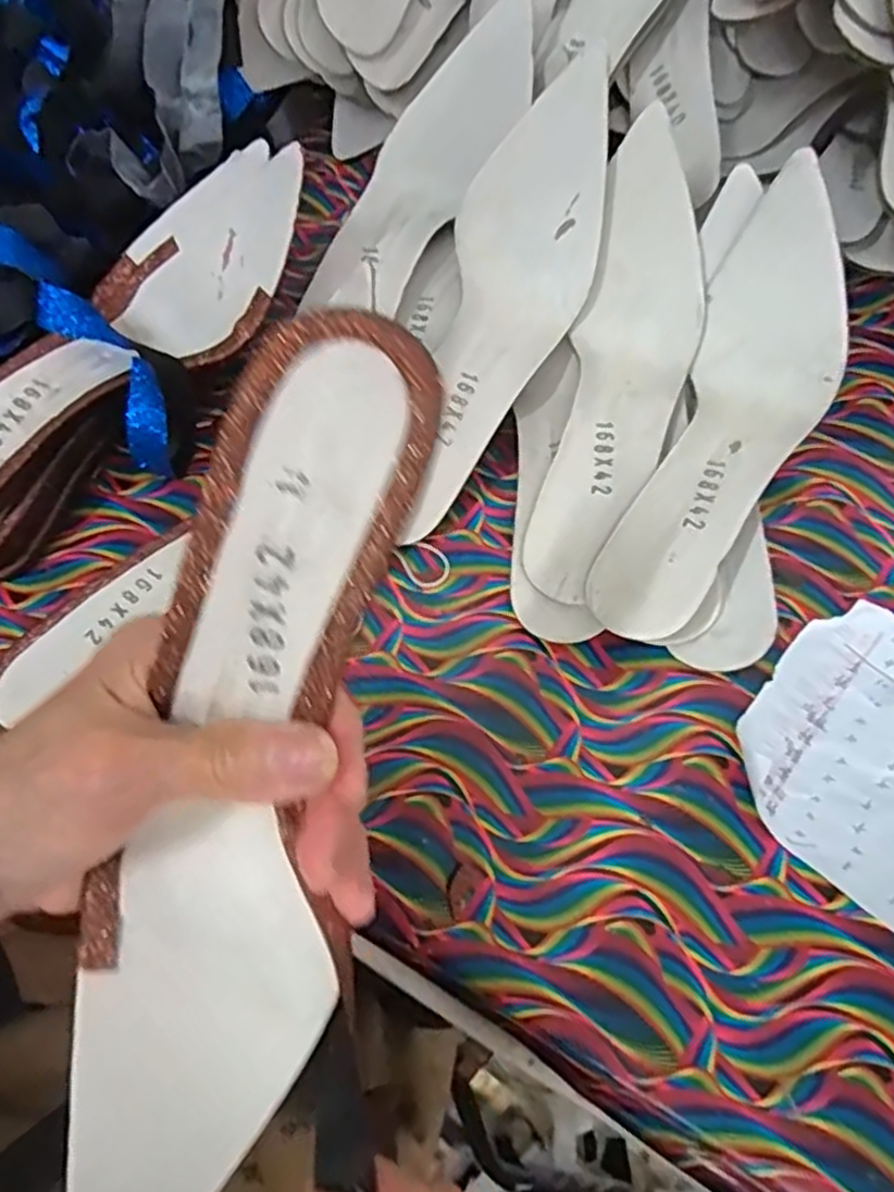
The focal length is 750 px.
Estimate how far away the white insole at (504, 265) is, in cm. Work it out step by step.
Edges: (599, 49), (402, 542)
Actual span ≈ 28.1 cm
Span in the image = √((599 − 402)² + (542 − 49)²) = 531 px
Distance from the camera = focal length × actual span ÷ span in the image = 750 × 28.1 ÷ 531 = 39.7 cm
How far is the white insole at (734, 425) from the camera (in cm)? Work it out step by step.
Edges: (813, 150), (612, 632)
Actual span ≈ 26.0 cm
Span in the image = √((813 − 612)² + (632 − 150)²) = 522 px
Distance from the camera = focal length × actual span ÷ span in the image = 750 × 26.0 ÷ 522 = 37.4 cm
